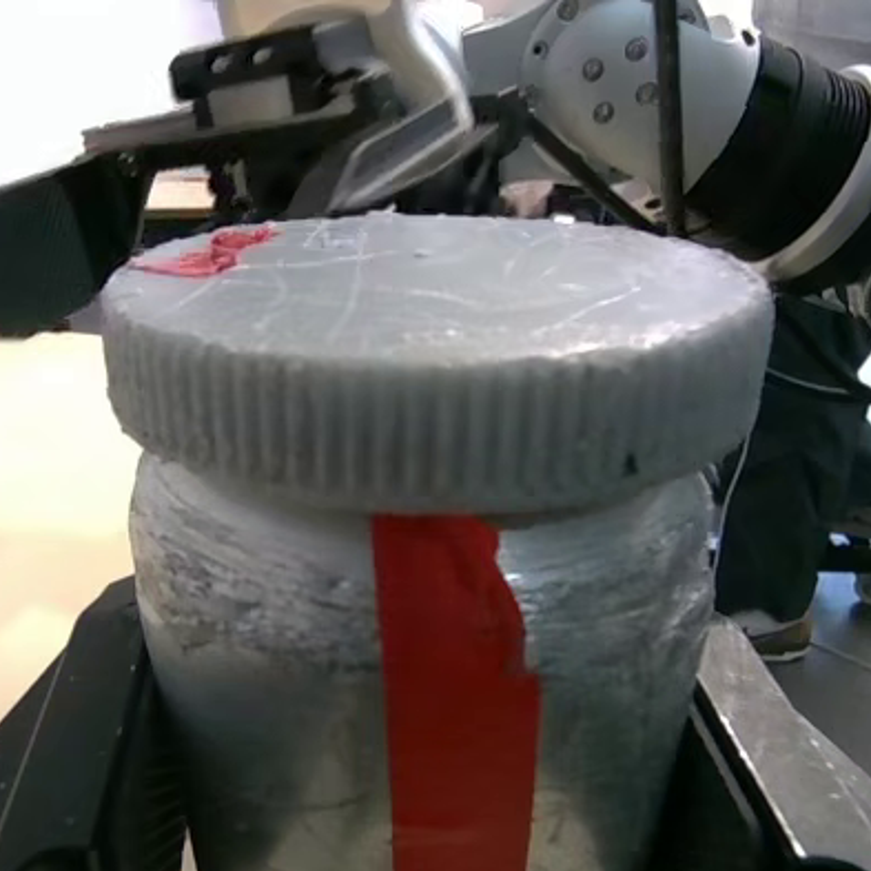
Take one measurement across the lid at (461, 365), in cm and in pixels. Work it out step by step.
True size ≈ 4.6 cm
Endpoints: (106, 358), (764, 372)
Apparent size = √((764 - 106)² + (372 - 358)²) = 658 px
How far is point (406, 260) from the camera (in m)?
0.070
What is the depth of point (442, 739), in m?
0.059
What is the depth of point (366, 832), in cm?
6.4
